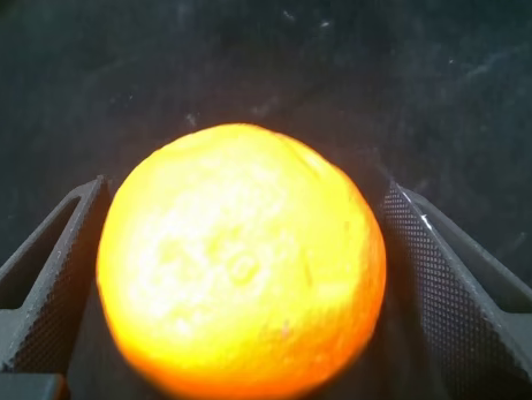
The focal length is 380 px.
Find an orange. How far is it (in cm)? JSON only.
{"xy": [241, 264], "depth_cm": 7.0}
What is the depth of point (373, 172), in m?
0.139
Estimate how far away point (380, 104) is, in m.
0.146
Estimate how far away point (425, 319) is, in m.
0.096
